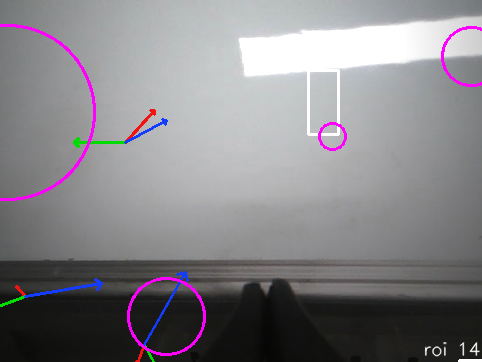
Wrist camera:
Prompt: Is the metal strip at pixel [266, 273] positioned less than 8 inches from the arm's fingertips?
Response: Yes.

